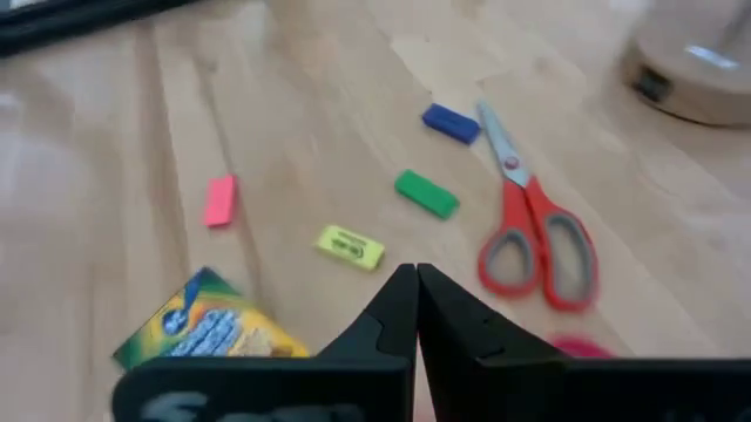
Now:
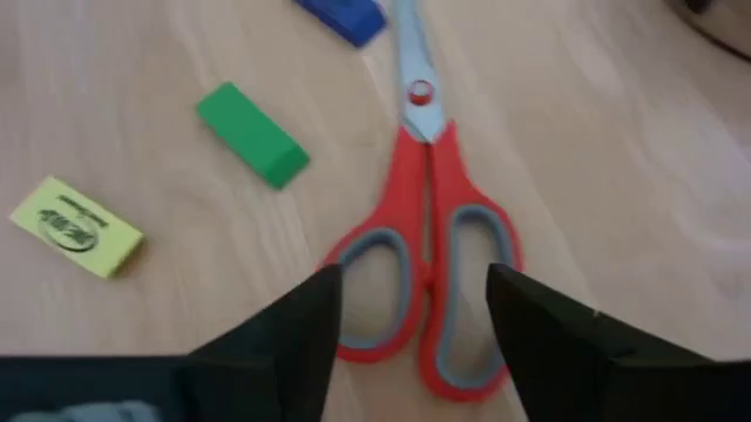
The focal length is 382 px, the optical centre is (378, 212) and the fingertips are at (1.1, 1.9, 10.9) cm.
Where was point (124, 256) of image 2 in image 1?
[378, 258]
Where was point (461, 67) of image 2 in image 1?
[530, 147]
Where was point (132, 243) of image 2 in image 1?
[380, 251]
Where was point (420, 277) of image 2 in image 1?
[537, 252]
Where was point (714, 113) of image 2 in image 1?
[686, 155]
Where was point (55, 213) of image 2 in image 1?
[340, 241]
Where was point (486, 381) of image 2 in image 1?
[585, 297]
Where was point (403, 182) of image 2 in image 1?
[514, 207]
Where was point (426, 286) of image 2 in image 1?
[540, 257]
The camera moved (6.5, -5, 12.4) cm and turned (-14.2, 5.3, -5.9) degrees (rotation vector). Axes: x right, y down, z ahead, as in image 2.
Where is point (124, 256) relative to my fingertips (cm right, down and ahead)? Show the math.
In image 1: (378, 258)
Lens distortion: small
Without the rotation = (378, 258) rotated by (14.2, -5.3, 5.9) degrees = (343, 161)
Parallax in x = 343 - 124 = 219 px
Pixels from centre = 343 - 378 = -35 px
Depth = (focal length · move right - pixels from centre · move ahead) / parallax = (382 · 6.5 - (-35) · 12.4) / 219 = (2483 - (-434)) / 219 = 2917 / 219 = 13.3 cm
Right of the camera = (x - centre x) · depth / focal length = (124 - 378) · 13.3 / 382 = -8.8 cm
Down from the camera = (y - centre y) · depth / focal length = (256 - 212) · 13.3 / 382 = 1.5 cm
From the fingertips = (right, down, depth) - fingertips = (-8.8, 1.5, 13.3) - (1.1, 1.9, 10.9) = (-9.9, -0.4, 2.4) cm
Would the fingertips close on that exact spot? no
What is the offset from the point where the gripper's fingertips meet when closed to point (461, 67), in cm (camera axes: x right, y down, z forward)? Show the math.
In image 1: (530, 147)
Lens distortion: small
Without the rotation = (530, 147) rotated by (14.2, -5.3, 5.9) degrees = (510, 63)
Parallax in x = 510 - 461 = 49 px
Pixels from centre = 510 - 378 = 132 px
Depth = (focal length · move right - pixels from centre · move ahead) / parallax = (382 · 6.5 - 132 · 12.4) / 49 = (2483 - 1636.8) / 49 = 846.2 / 49 = 17.3 cm
Right of the camera = (x - centre x) · depth / focal length = (461 - 378) · 17.3 / 382 = 3.8 cm
Down from the camera = (y - centre y) · depth / focal length = (67 - 212) · 17.3 / 382 = -6.6 cm
From the fingertips = (right, down, depth) - fingertips = (3.8, -6.6, 17.3) - (1.1, 1.9, 10.9) = (2.7, -8.5, 6.4) cm
Would the fingertips close on that exact spot? no
